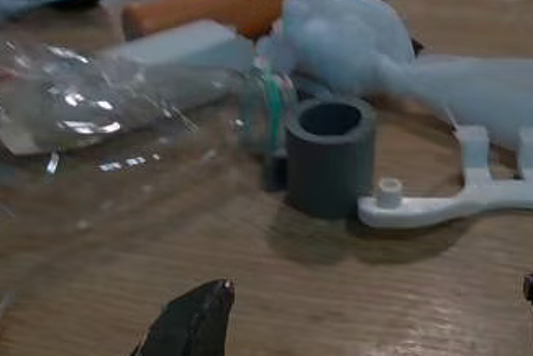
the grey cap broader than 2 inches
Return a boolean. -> false
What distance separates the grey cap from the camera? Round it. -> Seen from the camera, the grey cap lies at a depth of 8 inches.
